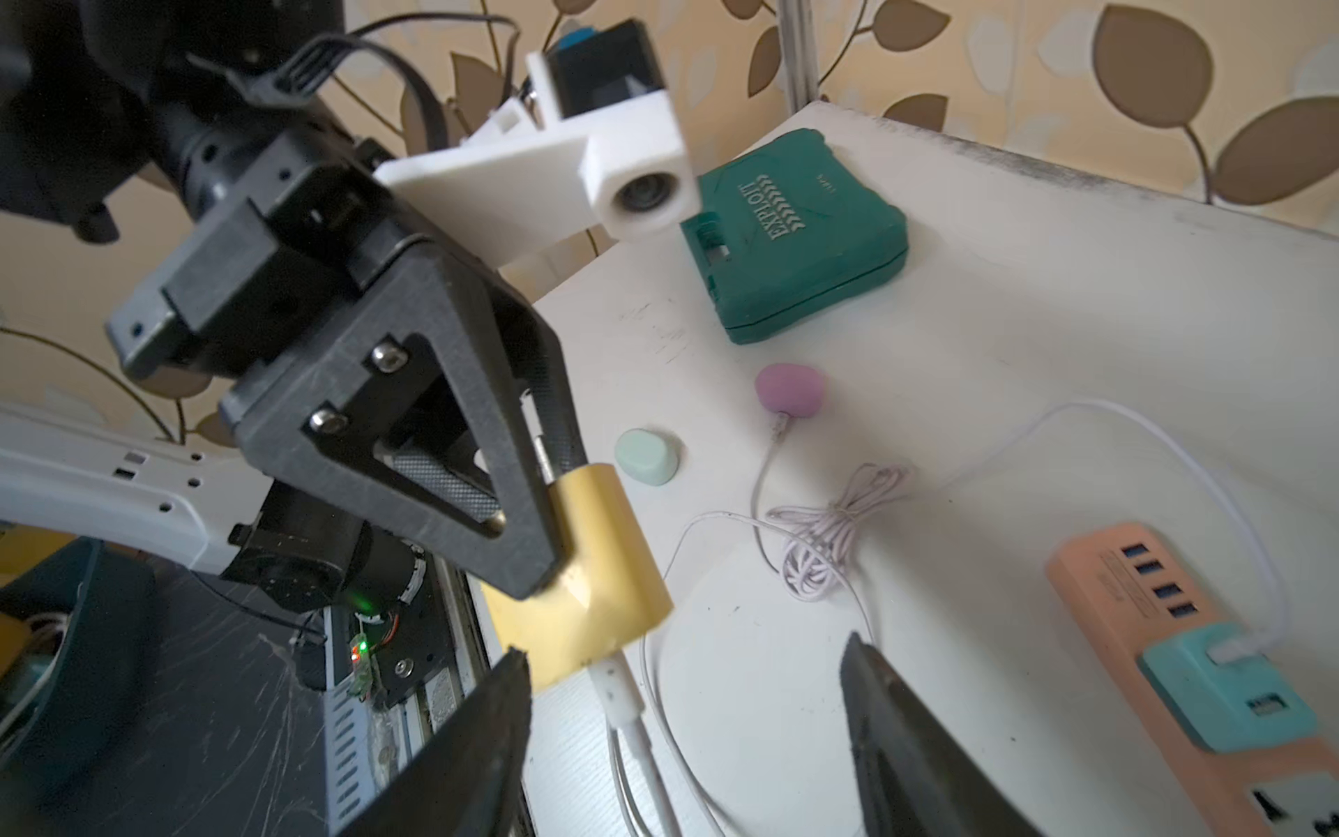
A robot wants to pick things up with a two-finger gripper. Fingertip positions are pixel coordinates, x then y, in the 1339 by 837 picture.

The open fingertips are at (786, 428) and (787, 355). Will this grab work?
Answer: Yes

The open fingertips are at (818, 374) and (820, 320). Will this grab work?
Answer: No

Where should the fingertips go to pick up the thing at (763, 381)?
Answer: [[785, 427], [787, 356]]

